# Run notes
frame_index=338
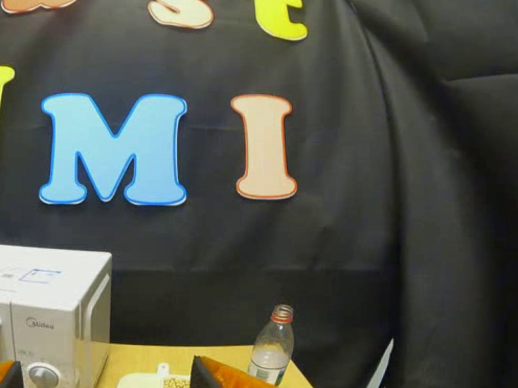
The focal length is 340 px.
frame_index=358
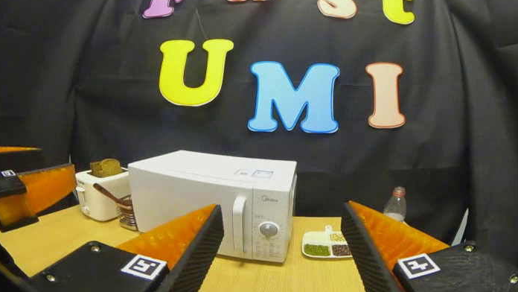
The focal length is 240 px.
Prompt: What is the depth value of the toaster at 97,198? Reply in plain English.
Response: The toaster at 97,198 sits about 562 millimeters away.

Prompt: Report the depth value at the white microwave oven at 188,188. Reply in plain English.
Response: I'd estimate 494 millimeters.

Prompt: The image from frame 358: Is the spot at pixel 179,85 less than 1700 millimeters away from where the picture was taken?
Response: Yes

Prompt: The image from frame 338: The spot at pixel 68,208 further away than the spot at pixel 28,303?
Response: Yes

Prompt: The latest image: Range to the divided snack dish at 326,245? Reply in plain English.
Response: Roughly 580 millimeters from the viewpoint.

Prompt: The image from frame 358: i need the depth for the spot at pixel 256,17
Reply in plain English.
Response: Maybe 854 millimeters.

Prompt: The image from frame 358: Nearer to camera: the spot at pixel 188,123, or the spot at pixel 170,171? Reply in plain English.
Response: The spot at pixel 170,171, it seems.

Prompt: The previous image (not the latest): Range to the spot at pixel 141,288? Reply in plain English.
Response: Around 697 millimeters.

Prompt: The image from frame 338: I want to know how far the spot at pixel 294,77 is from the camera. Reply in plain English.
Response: 880 millimeters, roughly.

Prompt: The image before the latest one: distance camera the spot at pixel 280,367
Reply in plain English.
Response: Somewhere near 440 millimeters.

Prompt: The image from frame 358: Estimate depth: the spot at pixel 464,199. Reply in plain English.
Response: Its depth is about 712 millimeters.

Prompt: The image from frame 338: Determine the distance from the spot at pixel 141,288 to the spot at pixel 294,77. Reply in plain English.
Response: 730 millimeters

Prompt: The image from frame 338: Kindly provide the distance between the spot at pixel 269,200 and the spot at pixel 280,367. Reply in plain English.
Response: About 455 millimeters, straight-line.

